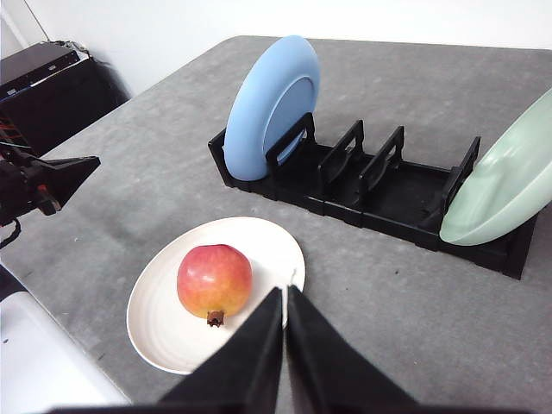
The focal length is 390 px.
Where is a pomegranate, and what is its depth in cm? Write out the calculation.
Position in the image: (214, 281)
Endpoints: (181, 261), (247, 301)
Size in the image = sqrt((247 - 181)**2 + (301 - 261)**2) = 77 px
True size ~ 7.9 cm
Depth = focal length * true size / size in the image = 390 * 7.9 / 77 = 40.0 cm
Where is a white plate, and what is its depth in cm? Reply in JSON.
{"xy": [165, 331], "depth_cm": 41.4}
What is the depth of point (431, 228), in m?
0.414
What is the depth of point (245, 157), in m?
0.474
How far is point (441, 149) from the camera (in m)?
0.539
